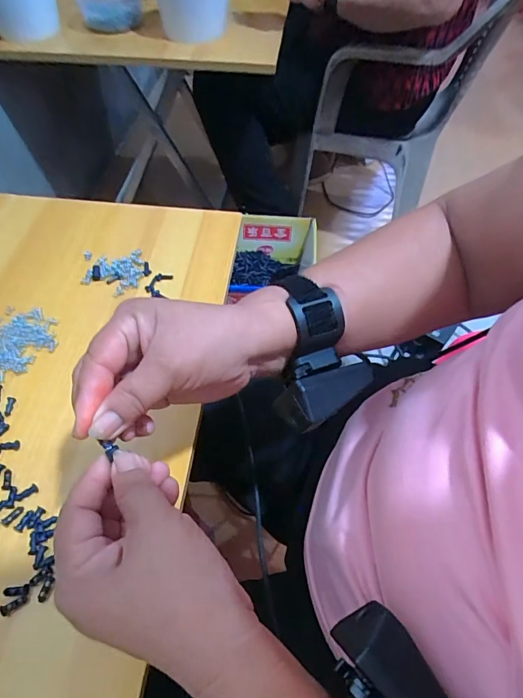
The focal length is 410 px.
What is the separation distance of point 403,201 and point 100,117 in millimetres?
807

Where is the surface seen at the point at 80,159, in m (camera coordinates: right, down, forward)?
(-0.544, -0.554, 1.239)

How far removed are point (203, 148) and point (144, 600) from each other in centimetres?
154.0

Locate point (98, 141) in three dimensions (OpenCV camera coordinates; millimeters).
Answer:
(-460, -571, 1173)

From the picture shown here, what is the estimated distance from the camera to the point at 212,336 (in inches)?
9.20

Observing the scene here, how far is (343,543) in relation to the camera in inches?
10.44

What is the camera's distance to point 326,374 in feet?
0.92

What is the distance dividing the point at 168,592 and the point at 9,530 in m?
0.19

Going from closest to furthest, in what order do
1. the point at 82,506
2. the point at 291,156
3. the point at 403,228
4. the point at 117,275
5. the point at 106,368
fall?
the point at 82,506, the point at 106,368, the point at 403,228, the point at 117,275, the point at 291,156

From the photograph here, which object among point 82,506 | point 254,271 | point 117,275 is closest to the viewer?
point 82,506

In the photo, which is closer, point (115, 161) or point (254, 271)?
point (254, 271)

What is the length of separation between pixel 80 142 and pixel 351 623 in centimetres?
131.2

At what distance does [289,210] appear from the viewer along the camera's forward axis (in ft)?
4.74

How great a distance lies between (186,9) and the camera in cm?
85.2

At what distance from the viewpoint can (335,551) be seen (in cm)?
26.9

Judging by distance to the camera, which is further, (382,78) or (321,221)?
(321,221)

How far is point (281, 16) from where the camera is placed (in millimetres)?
948

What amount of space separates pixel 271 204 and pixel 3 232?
1022mm

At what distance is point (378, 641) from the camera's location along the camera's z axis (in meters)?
0.18

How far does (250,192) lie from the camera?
1320 millimetres

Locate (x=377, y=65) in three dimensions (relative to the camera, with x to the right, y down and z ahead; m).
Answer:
(0.224, -0.556, 0.908)

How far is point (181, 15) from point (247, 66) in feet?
0.67

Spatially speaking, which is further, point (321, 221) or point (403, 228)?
point (321, 221)
